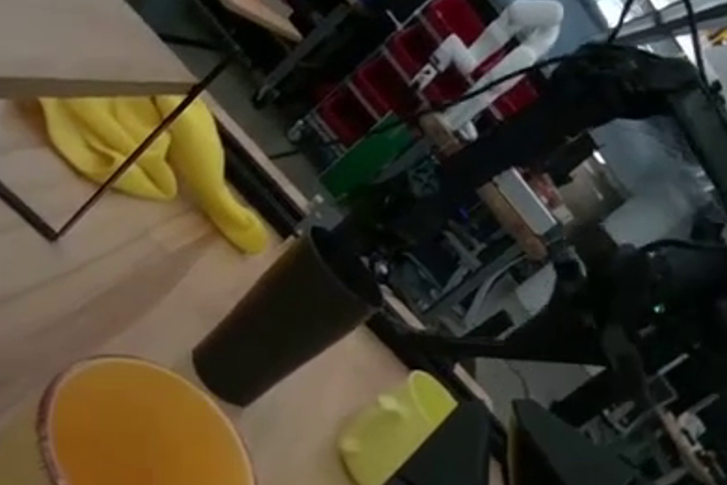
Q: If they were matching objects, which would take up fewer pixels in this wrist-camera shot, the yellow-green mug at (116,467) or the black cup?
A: the black cup
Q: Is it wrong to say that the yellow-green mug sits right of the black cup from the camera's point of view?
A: yes
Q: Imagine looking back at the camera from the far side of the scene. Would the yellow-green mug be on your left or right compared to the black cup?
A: right
